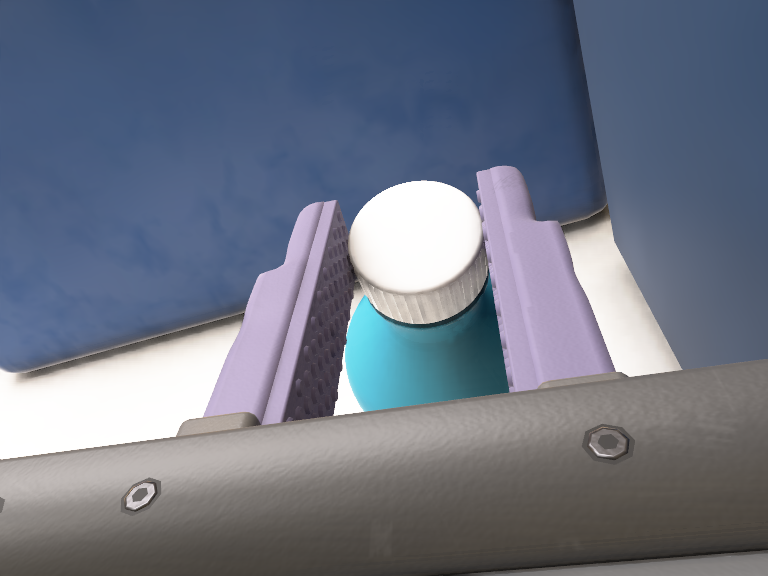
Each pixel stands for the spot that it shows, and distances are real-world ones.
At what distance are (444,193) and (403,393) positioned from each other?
6.2cm

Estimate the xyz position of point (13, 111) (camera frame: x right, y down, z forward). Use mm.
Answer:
(-259, -123, 415)

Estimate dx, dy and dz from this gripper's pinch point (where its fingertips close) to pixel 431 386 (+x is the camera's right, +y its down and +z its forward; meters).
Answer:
(0.006, 0.046, 0.019)

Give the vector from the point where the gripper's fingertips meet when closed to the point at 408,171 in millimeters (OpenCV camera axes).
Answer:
(10, -65, 271)

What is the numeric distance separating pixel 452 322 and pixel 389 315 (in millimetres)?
16

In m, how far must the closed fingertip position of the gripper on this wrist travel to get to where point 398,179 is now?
0.281

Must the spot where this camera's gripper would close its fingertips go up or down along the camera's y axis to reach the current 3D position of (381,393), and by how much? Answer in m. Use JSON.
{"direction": "down", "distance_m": 0.050}

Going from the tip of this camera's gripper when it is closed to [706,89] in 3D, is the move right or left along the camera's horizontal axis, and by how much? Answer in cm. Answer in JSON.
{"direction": "right", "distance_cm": 7.6}

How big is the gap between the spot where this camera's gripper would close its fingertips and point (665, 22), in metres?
0.096

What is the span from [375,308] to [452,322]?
2.1 centimetres

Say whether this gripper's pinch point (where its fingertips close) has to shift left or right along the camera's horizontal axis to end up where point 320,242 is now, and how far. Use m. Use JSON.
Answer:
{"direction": "left", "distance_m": 0.022}

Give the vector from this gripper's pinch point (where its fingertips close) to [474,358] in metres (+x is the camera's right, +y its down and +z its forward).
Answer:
(0.018, 0.037, 0.016)

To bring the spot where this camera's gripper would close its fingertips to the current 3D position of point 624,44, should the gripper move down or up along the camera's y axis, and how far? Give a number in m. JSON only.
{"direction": "up", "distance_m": 0.074}

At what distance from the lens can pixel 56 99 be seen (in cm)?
40.9

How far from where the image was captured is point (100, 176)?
0.439 metres

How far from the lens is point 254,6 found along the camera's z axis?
0.369 m

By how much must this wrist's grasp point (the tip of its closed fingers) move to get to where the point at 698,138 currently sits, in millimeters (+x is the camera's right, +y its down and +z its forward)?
(82, -25, 18)

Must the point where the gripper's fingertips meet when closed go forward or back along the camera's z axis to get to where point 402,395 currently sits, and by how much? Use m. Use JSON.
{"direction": "forward", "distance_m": 0.025}

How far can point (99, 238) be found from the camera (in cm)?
46.8

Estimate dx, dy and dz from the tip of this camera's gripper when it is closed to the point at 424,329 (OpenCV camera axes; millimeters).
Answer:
(3, 28, 0)
